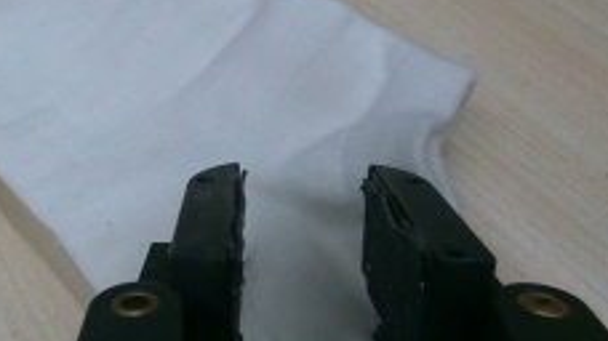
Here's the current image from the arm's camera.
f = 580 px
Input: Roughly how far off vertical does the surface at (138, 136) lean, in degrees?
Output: Roughly 87°.
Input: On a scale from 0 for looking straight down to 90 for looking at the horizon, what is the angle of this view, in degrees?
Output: Roughly 24°.
